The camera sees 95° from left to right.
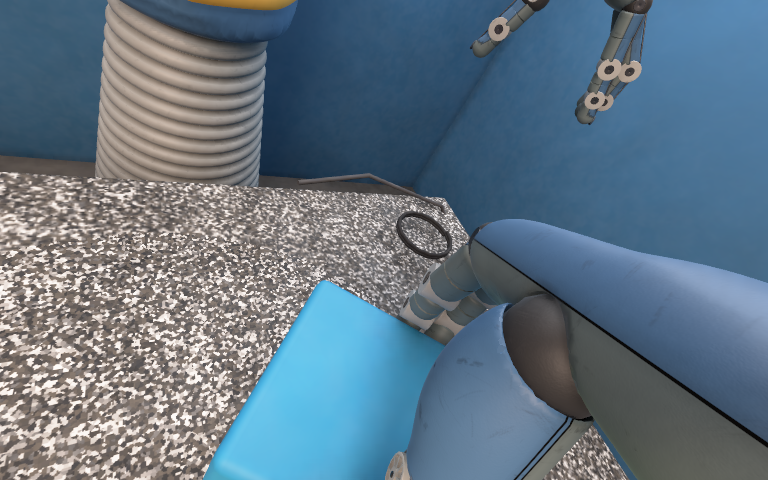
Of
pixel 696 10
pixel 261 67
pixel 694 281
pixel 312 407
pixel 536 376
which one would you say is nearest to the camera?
pixel 694 281

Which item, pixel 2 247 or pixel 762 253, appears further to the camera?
pixel 762 253

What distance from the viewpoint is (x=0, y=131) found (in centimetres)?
125.1

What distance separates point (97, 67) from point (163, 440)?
1400mm

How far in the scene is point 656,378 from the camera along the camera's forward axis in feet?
0.231

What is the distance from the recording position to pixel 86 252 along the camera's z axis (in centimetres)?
44.5

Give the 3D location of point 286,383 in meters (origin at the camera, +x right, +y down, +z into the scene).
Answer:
(-0.060, 0.088, 0.216)

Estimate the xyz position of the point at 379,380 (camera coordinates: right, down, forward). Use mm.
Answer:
(-3, 98, 245)

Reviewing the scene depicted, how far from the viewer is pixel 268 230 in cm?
59.3

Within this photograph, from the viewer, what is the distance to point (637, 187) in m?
1.290

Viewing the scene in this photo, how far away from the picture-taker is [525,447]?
103mm

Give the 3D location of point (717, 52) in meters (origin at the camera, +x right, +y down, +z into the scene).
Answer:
(1.046, -0.588, 1.101)

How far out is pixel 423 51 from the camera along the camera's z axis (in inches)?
64.30

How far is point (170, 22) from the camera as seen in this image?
61.8cm

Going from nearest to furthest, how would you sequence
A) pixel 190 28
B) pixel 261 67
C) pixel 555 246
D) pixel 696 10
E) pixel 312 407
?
pixel 555 246, pixel 312 407, pixel 190 28, pixel 261 67, pixel 696 10

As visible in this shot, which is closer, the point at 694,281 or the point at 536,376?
the point at 694,281

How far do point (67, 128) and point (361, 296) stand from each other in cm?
146.7

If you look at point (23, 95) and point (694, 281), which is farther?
point (23, 95)

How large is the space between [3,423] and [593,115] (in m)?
0.759

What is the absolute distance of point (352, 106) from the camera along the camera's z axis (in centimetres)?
171.9

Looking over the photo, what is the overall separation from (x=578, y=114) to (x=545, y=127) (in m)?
1.197

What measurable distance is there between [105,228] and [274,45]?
3.825 feet

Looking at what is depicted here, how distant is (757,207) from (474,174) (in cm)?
111.3
